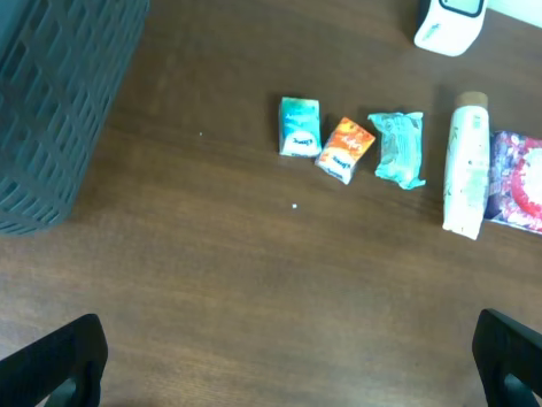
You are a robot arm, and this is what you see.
Q1. Is the basket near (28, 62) within a radius of 50 centimetres around the gripper fingertips?
A1. yes

